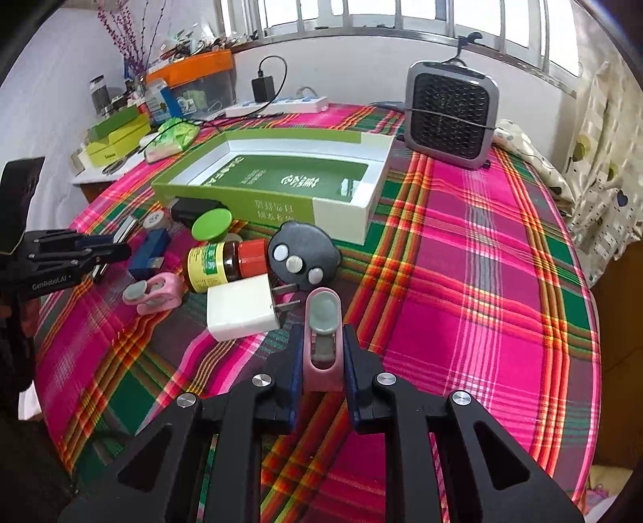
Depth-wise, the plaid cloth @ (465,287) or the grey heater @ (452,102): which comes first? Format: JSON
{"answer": "plaid cloth"}
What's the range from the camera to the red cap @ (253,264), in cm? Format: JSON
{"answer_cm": 14.4}
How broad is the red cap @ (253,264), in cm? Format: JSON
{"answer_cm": 1.7}
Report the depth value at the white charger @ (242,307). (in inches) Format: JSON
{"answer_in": 5.1}
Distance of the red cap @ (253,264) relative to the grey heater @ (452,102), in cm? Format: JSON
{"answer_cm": 27.6}
